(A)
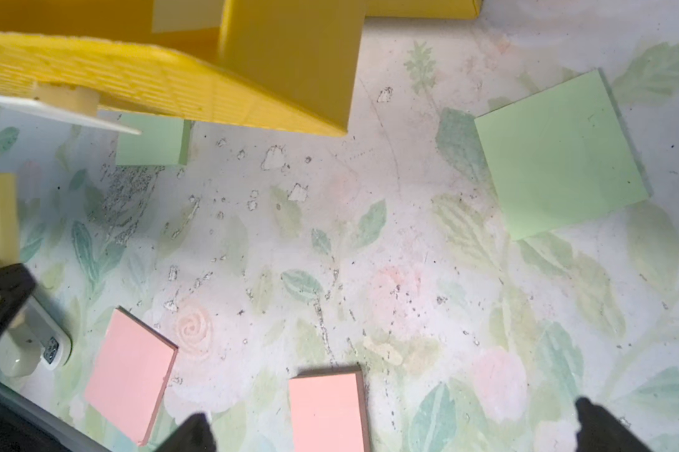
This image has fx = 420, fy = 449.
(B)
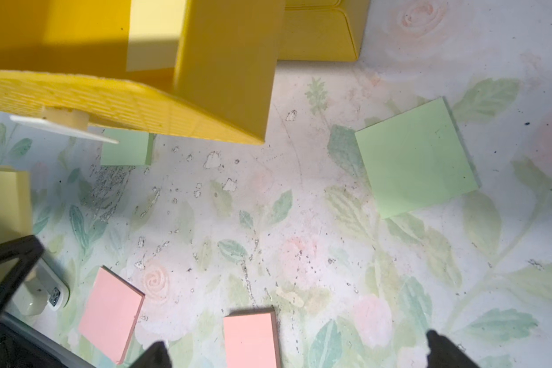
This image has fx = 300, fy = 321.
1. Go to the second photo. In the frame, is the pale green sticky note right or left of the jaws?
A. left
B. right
B
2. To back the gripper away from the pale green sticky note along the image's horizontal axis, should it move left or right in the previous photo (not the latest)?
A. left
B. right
A
